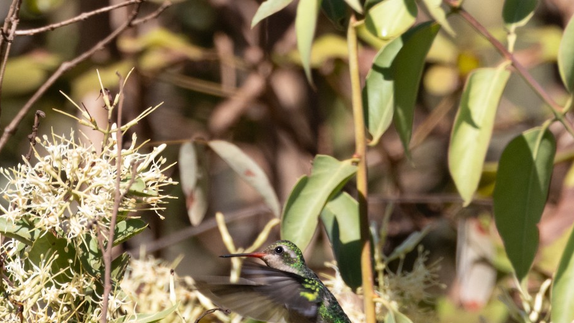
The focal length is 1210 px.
The real width of the green leaf at <523, 194> is roughly 2 centimetres.
Relative to the camera, the cluster of white flowers at <81, 185> sits at a depth of 46 centimetres.
The depth of the yellow-green leaf at <475, 127> is 52 centimetres.
Lengthwise, the cluster of white flowers at <81, 185> comes in at around 6 centimetres.
From one end to the other, the green leaf at <523, 194> is roughly 6 centimetres.
